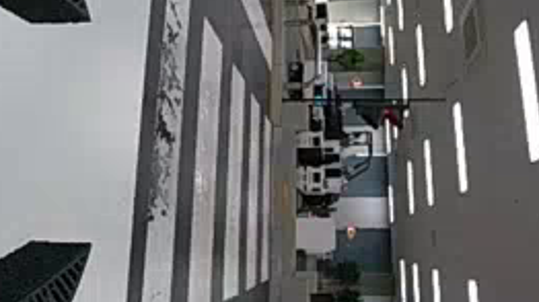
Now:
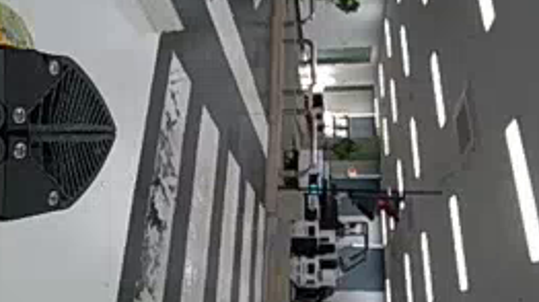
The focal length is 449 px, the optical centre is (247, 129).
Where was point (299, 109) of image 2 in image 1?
[302, 20]
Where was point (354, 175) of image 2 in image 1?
[359, 85]
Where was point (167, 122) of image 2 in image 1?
[169, 34]
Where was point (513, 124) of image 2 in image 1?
[522, 25]
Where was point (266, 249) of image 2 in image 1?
[273, 160]
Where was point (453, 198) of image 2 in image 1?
[457, 105]
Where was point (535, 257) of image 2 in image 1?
[535, 157]
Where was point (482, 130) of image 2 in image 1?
[489, 33]
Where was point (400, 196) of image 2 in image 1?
[404, 104]
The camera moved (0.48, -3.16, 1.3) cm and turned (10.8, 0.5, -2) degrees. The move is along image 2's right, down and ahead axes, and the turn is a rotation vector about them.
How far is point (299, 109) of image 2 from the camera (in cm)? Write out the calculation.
Same point in image 1: (302, 20)
Lens distortion: small
With the camera's turn undone = (302, 20) rotated by (-10.8, -0.5, 2) degrees = (299, 109)
Disparity in x = 299 − 299 = 0 px, too small to triangulate
Depth ≈ 756.6 cm
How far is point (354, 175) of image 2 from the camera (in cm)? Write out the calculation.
Same point in image 1: (359, 85)
Lens distortion: small
With the camera's turn undone = (359, 85) rotated by (-10.8, -0.5, 2) degrees = (355, 174)
Disparity in x = 355 − 354 = 1 px, too small to triangulate
Depth ≈ 1335.1 cm
